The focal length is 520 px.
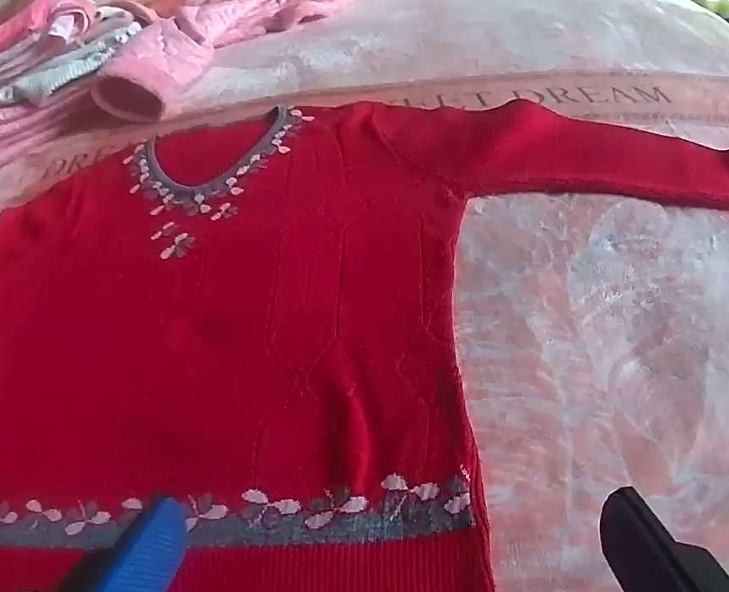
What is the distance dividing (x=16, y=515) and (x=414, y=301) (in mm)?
311

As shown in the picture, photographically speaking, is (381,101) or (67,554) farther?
(381,101)

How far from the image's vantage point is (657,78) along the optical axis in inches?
22.12

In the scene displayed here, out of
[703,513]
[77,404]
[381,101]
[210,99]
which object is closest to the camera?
[703,513]

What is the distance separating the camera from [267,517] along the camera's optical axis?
10.04 inches

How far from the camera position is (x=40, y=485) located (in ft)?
0.911

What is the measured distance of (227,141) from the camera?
0.523 metres

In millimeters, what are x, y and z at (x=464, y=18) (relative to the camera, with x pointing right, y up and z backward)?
(155, 456, -744)

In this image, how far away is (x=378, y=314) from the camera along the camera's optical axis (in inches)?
13.32

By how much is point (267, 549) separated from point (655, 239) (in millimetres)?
354

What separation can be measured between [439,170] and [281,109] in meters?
0.214

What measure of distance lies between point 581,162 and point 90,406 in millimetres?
445

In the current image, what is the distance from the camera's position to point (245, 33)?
2.589ft

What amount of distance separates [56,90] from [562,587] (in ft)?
2.623

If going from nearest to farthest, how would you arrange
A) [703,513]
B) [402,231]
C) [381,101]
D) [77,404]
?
[703,513] < [77,404] < [402,231] < [381,101]

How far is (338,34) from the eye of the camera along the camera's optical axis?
738 millimetres

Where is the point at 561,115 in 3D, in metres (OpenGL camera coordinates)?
(0.195, 0.186, -0.472)

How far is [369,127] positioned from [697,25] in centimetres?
76.2

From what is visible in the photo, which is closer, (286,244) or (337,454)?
(337,454)

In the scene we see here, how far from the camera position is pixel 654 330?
0.304 metres

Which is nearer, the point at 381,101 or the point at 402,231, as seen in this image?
the point at 402,231

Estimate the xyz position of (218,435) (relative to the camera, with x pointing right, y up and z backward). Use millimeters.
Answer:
(-88, -82, -292)

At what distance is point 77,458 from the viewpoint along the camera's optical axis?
0.953 feet
